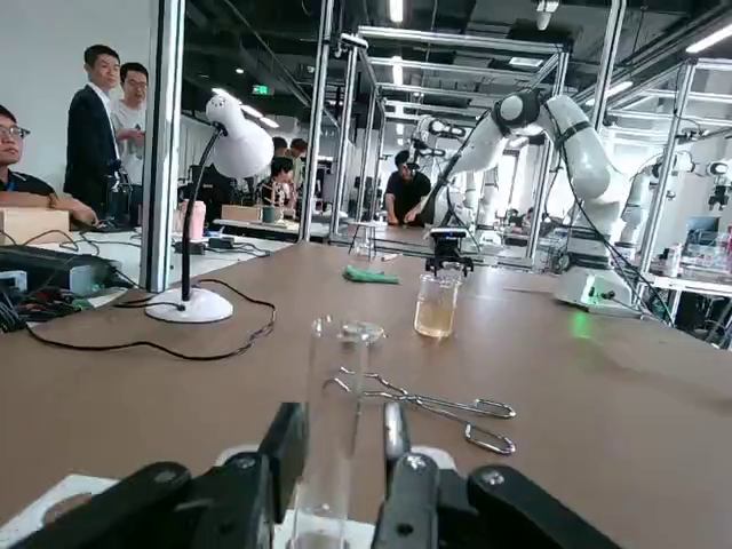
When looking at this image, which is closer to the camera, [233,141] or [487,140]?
[233,141]

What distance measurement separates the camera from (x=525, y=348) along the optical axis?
2.542 ft

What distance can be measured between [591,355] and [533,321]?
0.686 ft

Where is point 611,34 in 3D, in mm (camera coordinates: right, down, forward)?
(982, -993, 1775)

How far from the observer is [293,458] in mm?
134

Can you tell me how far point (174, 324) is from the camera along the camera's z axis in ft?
2.230

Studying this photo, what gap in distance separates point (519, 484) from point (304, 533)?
8.8cm

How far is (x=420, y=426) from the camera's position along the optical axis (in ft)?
1.491

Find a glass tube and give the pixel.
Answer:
(334, 423)

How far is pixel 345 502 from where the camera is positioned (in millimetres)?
154

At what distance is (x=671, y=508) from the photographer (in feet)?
1.198

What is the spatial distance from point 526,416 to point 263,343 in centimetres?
36.4

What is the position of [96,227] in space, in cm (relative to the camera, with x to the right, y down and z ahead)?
(-99.4, -19.7, 161.5)

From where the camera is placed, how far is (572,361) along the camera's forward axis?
0.732 meters

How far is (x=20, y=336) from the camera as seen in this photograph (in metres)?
0.556

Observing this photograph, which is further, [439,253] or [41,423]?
[439,253]

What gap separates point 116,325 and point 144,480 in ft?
2.057

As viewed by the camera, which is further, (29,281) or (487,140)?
(487,140)
